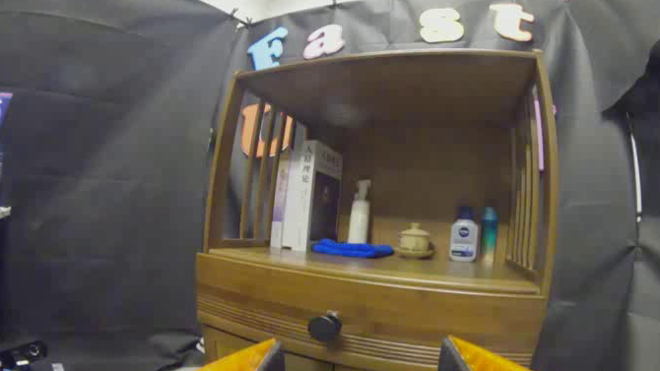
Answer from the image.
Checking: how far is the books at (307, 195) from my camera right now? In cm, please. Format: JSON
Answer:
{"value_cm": 67.7}
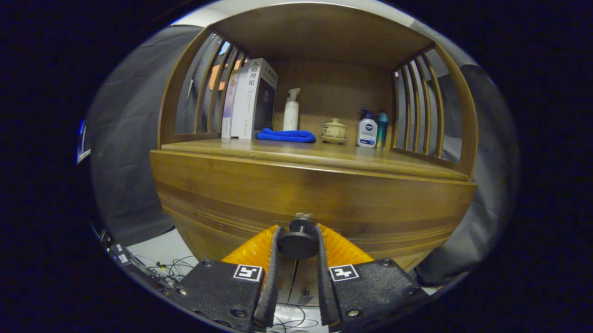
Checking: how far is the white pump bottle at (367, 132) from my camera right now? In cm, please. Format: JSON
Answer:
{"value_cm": 41.7}
